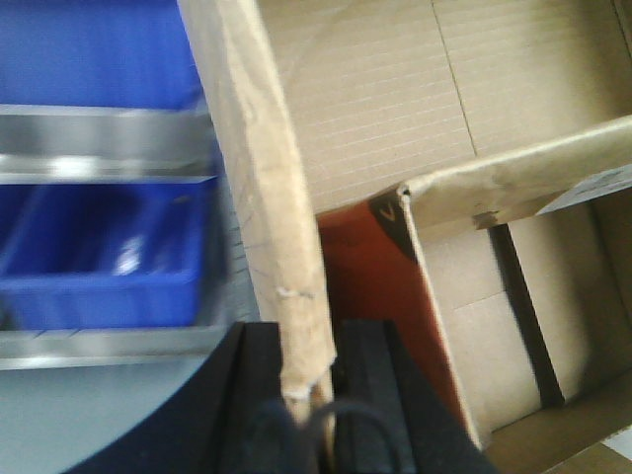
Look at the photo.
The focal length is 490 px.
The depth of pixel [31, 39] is 22.2 in.
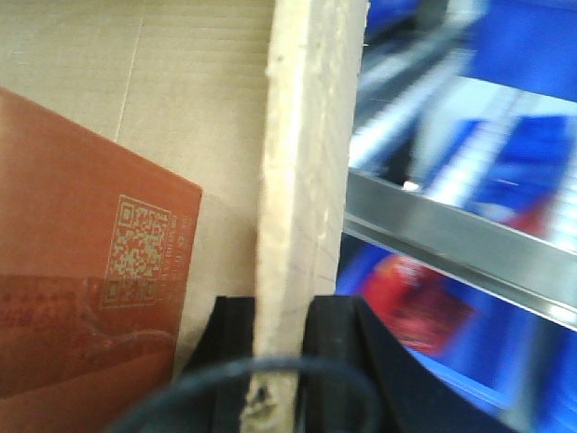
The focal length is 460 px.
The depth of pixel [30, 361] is 4.8 in.
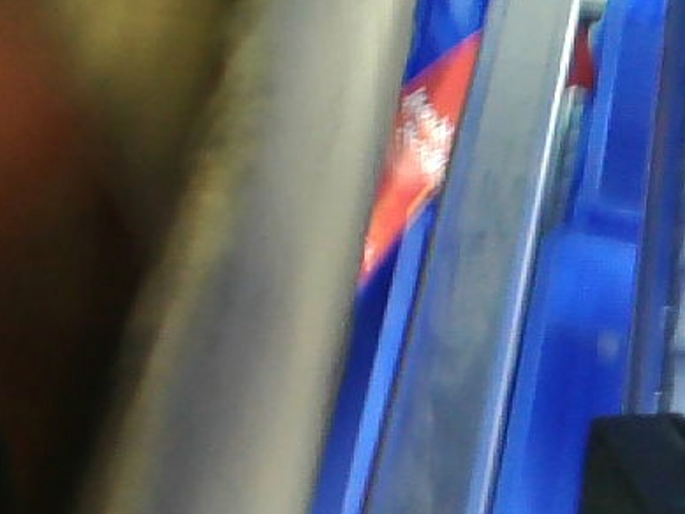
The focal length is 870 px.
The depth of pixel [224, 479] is 4.0 in.
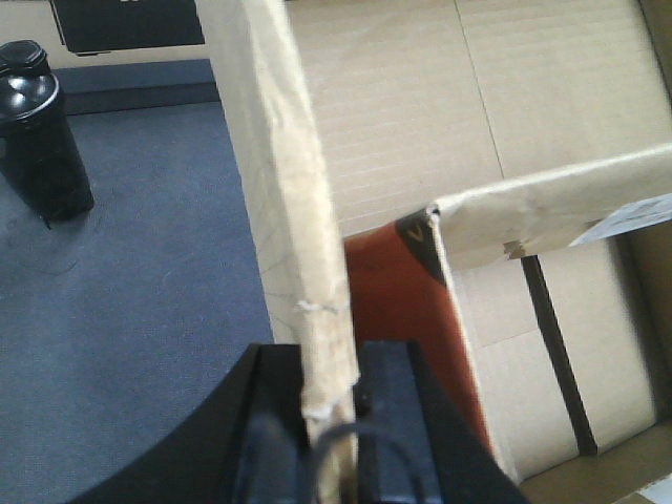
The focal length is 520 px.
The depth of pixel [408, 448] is 2.8 in.
